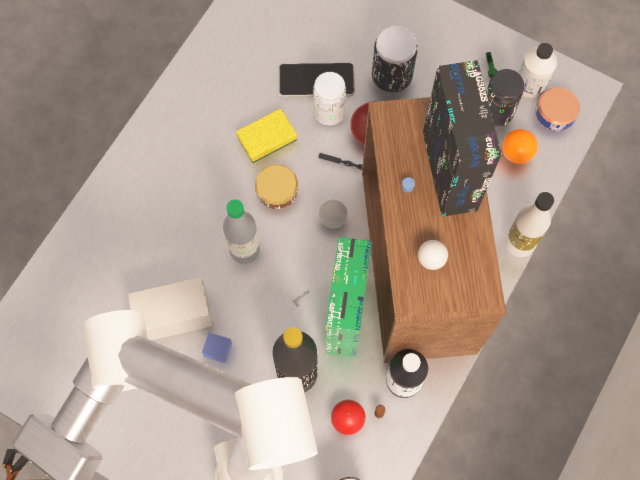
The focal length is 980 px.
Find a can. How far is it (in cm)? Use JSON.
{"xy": [276, 186], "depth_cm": 192.2}
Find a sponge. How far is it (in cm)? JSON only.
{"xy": [266, 135], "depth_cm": 196.4}
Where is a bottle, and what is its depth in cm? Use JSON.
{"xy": [406, 373], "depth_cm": 169.5}
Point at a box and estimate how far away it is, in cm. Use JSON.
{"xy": [460, 138], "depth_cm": 140.2}
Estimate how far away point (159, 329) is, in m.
1.799
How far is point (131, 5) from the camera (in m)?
3.042
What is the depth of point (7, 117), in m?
2.917
